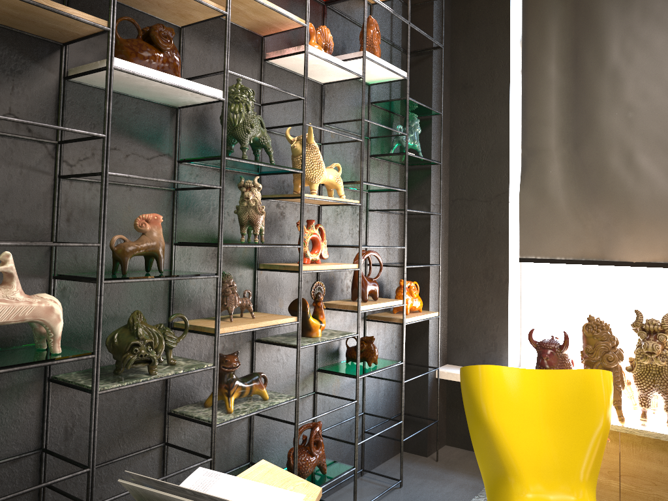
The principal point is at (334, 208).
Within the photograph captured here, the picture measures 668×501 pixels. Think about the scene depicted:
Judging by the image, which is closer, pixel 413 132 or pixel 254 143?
pixel 254 143

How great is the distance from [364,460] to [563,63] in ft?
9.23

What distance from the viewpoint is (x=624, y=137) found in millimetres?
3501

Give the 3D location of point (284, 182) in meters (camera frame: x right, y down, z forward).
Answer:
(-0.25, -0.13, 2.92)

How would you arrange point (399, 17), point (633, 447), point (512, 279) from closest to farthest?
point (633, 447) → point (399, 17) → point (512, 279)

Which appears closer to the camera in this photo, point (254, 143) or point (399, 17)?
point (254, 143)

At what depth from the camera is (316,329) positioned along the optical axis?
9.17ft

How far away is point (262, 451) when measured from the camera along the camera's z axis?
9.05ft

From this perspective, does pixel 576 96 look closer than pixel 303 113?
No

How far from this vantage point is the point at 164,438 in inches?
89.8

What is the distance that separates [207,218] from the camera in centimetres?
249

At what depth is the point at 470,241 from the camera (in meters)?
4.03

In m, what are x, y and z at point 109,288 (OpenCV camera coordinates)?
(-0.81, 0.29, 2.10)

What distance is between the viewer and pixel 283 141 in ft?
9.57

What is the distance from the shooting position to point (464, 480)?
346 cm

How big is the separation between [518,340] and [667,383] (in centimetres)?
128

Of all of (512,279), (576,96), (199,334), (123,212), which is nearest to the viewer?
(123,212)

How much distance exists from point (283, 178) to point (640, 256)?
218 cm

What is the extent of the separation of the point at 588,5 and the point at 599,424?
8.46 feet

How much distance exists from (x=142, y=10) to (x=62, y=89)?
48 centimetres

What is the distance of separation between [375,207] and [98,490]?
86.3 inches

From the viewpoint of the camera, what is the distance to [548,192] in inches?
148

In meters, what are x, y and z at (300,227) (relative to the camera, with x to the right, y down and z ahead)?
(-0.15, 0.09, 2.59)
